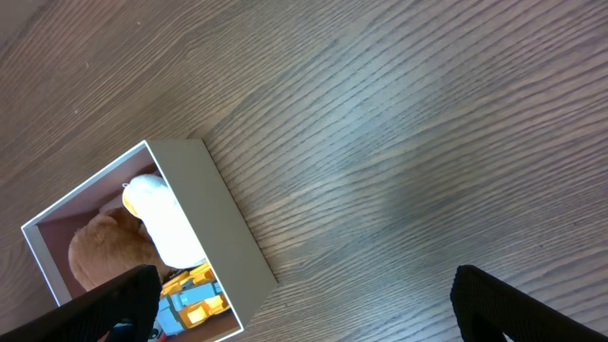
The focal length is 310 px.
how much to nudge the hand left or right for the brown plush at (112, 247)
A: right 20.4 cm
B: left 20.4 cm
B
The box at (180, 158) closer than 10 cm to the fingertips?
A: Yes
B: No
B
In gripper-forward terms, how far away is the brown plush at (112, 247) from the tips?
A: 19.1 cm
B: 9.1 cm
A
